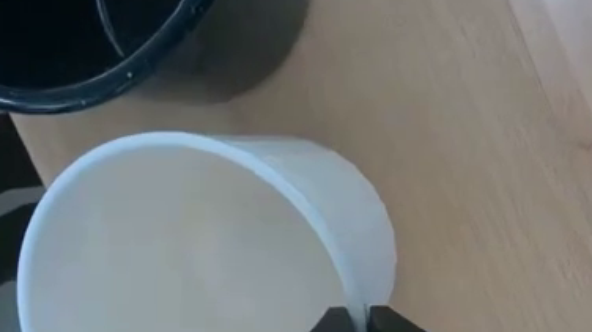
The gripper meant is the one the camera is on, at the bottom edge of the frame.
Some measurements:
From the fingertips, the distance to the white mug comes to 5.5 centimetres.
